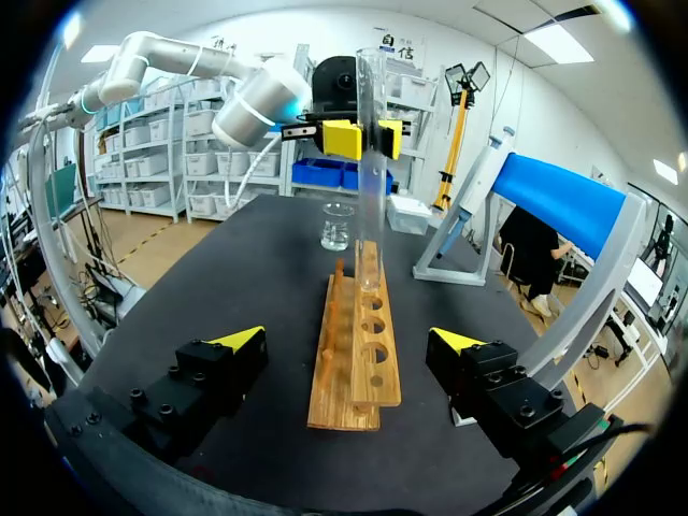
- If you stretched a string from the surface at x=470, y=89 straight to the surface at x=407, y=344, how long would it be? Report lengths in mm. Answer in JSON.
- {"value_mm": 1925}
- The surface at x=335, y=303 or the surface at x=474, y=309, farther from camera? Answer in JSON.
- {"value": "surface at x=474, y=309"}
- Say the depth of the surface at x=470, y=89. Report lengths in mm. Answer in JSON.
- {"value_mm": 1260}
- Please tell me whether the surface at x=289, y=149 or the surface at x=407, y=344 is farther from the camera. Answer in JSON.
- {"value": "surface at x=289, y=149"}
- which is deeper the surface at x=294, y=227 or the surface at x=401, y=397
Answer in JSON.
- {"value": "surface at x=294, y=227"}
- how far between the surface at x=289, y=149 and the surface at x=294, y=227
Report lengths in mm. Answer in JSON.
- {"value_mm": 1469}
